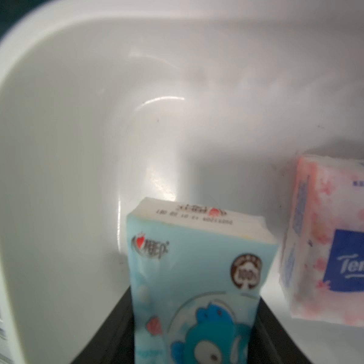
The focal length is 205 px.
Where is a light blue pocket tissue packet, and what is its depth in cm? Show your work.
Location: (191, 261)
Opposite edges: (130, 280), (265, 280)
Size in the image = 265 - 130 = 135 px
Actual size ≈ 4.3 cm
Distance from the camera = focal length × actual size / size in the image = 205 × 4.3 / 135 = 6.5 cm
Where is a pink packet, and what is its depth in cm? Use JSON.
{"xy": [361, 245], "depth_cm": 9.0}
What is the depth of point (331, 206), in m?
0.09
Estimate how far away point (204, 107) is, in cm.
10.7
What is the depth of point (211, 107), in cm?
10.7
